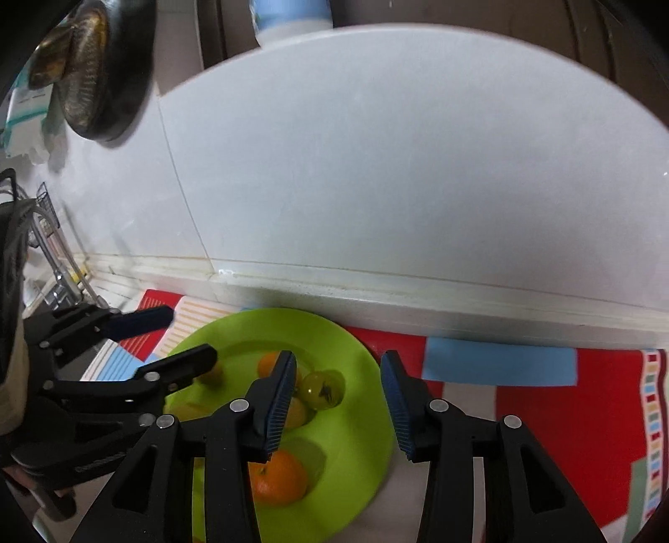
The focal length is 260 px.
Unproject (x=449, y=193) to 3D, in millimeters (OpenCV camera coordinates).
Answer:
(73, -62, 150)

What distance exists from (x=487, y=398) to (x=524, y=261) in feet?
0.372

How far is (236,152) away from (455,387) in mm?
256

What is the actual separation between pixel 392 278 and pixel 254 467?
175mm

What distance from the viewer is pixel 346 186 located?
168mm

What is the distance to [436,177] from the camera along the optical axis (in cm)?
14.6

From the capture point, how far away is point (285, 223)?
20.4cm

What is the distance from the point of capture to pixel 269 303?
254 millimetres

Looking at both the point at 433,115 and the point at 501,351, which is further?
the point at 501,351

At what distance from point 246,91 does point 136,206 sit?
222mm

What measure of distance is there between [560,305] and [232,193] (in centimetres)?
30.6

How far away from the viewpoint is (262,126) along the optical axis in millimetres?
151

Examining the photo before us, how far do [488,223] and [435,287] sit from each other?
69 millimetres

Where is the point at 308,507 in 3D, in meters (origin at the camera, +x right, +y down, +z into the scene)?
(-0.019, 0.140, 0.118)

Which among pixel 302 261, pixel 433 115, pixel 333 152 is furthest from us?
pixel 302 261

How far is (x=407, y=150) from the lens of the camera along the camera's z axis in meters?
0.140

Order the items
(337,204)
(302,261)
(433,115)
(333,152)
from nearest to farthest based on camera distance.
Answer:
1. (433,115)
2. (333,152)
3. (337,204)
4. (302,261)

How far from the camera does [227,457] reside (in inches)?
2.07

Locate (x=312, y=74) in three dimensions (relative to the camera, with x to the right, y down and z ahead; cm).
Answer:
(-1.6, -13.2, 11.9)

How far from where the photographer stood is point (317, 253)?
216 mm

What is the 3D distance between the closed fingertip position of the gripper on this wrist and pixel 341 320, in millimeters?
107

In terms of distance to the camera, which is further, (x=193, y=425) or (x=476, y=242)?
(x=476, y=242)

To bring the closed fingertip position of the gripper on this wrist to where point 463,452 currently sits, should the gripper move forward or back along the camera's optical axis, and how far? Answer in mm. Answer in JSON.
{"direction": "back", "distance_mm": 75}

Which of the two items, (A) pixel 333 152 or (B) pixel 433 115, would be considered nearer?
(B) pixel 433 115

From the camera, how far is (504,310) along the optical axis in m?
0.183

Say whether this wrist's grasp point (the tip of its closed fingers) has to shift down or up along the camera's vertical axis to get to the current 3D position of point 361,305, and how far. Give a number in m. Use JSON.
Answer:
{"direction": "up", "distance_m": 0.021}

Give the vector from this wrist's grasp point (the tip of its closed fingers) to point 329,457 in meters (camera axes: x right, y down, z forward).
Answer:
(-0.007, 0.081, 0.020)
